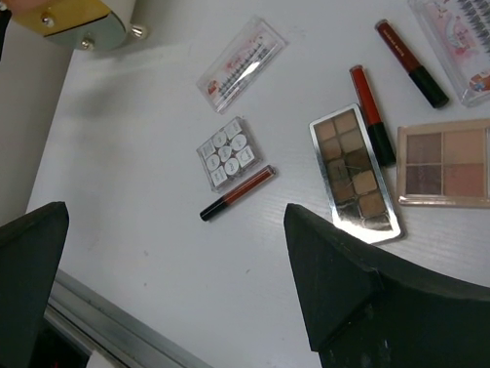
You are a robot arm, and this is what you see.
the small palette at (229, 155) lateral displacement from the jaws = 5.2cm right
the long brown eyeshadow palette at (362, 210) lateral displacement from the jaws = 15.9cm right
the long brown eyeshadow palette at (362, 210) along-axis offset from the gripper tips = 10.5cm
